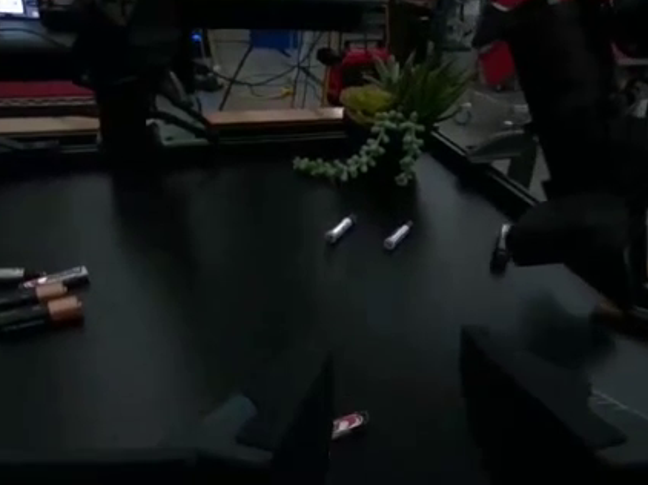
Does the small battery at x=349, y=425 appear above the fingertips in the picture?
no
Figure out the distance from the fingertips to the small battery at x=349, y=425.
16.7 cm
